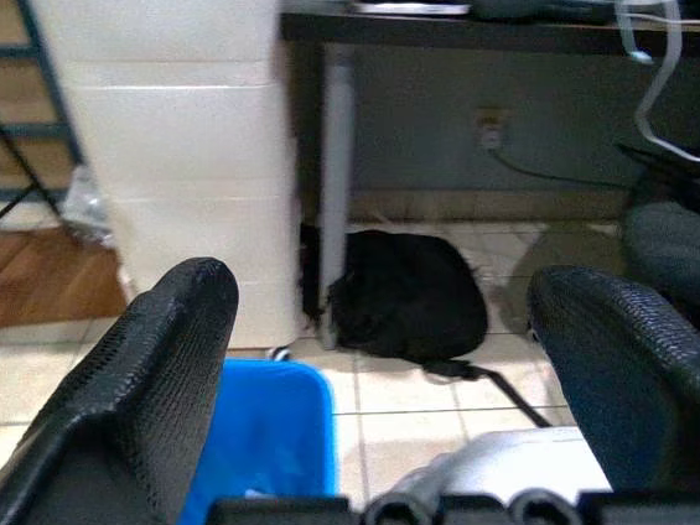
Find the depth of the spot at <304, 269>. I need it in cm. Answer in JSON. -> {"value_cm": 99.0}
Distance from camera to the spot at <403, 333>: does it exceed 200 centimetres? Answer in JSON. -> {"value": false}
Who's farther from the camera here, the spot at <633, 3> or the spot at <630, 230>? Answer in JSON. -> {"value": "spot at <630, 230>"}
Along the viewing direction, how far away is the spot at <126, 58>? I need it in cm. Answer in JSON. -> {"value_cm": 63.2}
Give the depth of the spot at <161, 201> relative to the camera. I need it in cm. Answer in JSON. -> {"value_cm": 76.2}
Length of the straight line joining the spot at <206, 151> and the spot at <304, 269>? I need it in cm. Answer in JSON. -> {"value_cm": 34.3}
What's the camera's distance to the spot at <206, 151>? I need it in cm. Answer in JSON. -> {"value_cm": 71.4}
